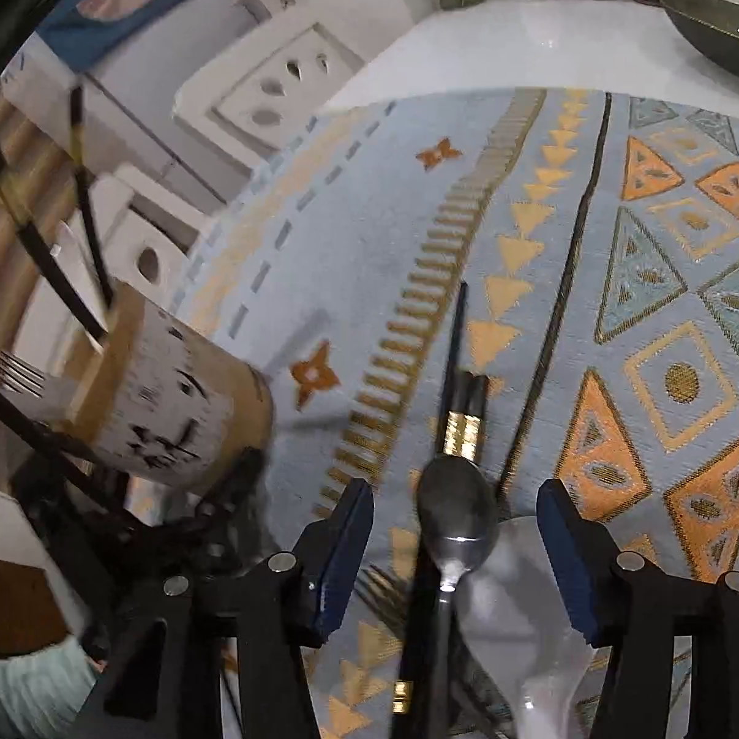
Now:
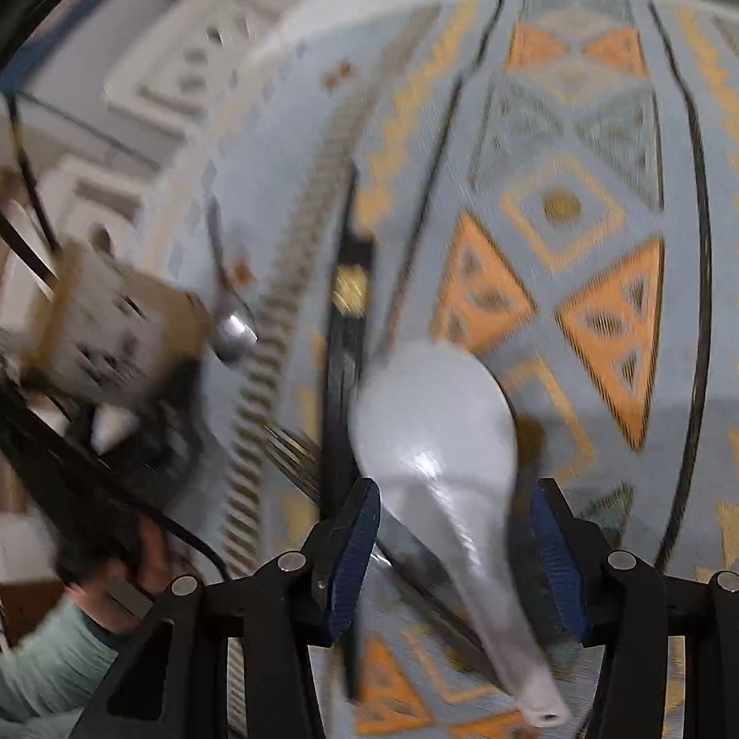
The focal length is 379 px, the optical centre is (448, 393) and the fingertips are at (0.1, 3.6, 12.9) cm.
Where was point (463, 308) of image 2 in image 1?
[580, 477]
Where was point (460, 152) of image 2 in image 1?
[585, 296]
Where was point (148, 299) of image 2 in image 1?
[213, 379]
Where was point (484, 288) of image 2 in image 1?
[603, 460]
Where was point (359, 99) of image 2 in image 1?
[470, 199]
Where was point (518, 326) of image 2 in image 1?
[630, 502]
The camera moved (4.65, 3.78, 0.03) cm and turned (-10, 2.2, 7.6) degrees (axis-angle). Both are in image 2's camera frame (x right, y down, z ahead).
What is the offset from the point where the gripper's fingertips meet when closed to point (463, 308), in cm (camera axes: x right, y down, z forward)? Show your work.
Same point in image 1: (580, 477)
Lens distortion: too large to triangulate
Estimated depth ≈ 15.6 cm
Right of the camera = (x - centre x) * depth / focal length = (463 - 448) * 15.6 / 379 = 0.6 cm
Down from the camera = (y - centre y) * depth / focal length = (308 - 393) * 15.6 / 379 = -3.5 cm
Offset = (right, down, depth) - fingertips = (0.6, -3.5, 15.6) - (0.1, 3.6, 12.9) = (0.5, -7.1, 2.7) cm
Between the fingers? no
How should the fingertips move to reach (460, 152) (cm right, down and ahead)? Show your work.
Same point in image 1: (585, 296)
Lens distortion: too large to triangulate
Estimated depth ≈ 16.5 cm
Right of the camera ≈ 0.6 cm
Down from the camera ≈ -12.3 cm
Offset = (right, down, depth) - fingertips = (0.6, -12.3, 16.5) - (0.1, 3.6, 12.9) = (0.5, -15.9, 3.6) cm
Between the fingers? no
